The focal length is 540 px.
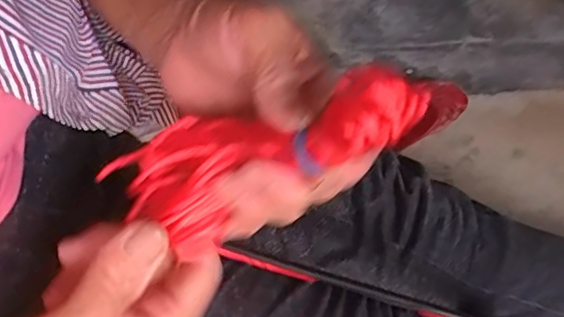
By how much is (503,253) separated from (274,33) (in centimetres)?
38.2

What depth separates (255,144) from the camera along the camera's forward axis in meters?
0.233

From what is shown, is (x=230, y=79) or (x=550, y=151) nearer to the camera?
(x=230, y=79)

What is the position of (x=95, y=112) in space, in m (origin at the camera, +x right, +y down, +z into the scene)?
(-0.120, -0.030, 0.342)

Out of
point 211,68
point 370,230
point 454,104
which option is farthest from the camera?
point 454,104

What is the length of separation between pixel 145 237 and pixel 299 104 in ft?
0.278

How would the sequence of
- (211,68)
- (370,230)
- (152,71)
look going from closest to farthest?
(211,68), (152,71), (370,230)

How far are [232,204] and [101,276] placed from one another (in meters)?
0.064

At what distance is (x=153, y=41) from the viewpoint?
0.301 meters

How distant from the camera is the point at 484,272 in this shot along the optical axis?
498mm

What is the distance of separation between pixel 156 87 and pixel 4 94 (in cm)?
13.7

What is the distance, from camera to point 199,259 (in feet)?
0.887

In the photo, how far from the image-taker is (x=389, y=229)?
0.464m

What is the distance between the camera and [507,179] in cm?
91.0

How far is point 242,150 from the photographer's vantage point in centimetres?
23.6

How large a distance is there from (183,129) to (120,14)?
115 millimetres

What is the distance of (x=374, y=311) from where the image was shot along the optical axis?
46.5cm

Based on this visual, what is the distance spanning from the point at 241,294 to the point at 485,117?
0.678 meters

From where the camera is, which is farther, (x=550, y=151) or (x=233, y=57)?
(x=550, y=151)

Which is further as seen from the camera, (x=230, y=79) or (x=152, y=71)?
(x=152, y=71)

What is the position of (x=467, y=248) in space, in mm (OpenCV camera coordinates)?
(166, 81, 490)

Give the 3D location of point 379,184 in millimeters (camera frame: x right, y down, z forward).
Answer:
(84, 23, 472)

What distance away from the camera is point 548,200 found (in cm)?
88.1
